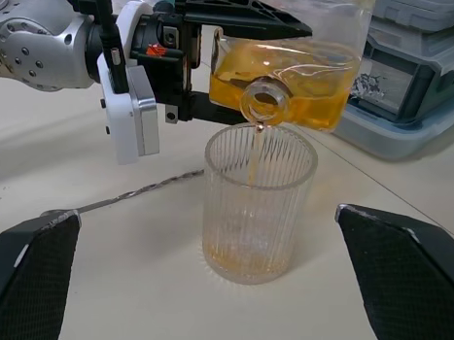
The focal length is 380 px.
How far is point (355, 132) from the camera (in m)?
0.365
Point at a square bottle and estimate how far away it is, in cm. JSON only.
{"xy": [291, 85], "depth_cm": 23.0}
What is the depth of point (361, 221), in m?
0.092
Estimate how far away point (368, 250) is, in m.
0.089
